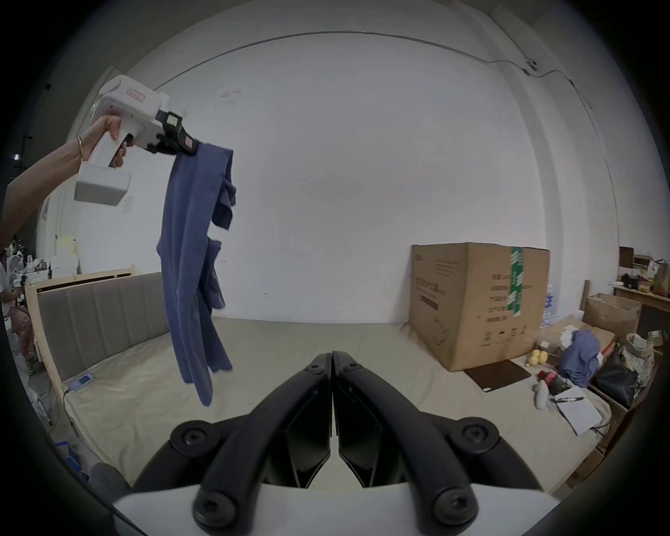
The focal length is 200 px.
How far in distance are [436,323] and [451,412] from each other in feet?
1.47

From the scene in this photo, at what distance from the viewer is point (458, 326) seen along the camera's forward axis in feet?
2.02

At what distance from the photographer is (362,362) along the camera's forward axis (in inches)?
29.41

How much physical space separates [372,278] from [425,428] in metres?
1.17

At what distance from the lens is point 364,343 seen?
3.017ft

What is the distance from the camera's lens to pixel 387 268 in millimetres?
1188

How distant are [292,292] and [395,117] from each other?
4.535ft

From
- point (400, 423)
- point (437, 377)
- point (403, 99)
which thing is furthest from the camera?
point (403, 99)

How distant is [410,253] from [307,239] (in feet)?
2.11

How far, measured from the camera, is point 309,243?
1192mm

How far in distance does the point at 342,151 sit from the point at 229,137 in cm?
85.9

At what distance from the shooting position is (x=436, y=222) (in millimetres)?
1134

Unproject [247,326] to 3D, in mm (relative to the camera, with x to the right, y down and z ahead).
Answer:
(-532, 351, 1107)

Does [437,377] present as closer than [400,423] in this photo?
No

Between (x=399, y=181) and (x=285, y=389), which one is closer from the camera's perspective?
(x=285, y=389)

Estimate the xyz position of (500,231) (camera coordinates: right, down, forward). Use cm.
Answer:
(121.3, -26.8, 110.7)

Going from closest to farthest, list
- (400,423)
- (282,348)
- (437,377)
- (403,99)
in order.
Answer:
(400,423)
(437,377)
(282,348)
(403,99)

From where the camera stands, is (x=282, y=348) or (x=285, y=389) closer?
(x=285, y=389)

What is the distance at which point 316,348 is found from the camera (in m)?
0.87

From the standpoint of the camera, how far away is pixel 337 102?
108.0cm

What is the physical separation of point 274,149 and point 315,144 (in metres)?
0.28

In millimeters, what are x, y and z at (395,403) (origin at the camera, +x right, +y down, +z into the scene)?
(22, 49, 59)

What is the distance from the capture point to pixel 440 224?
1.13m
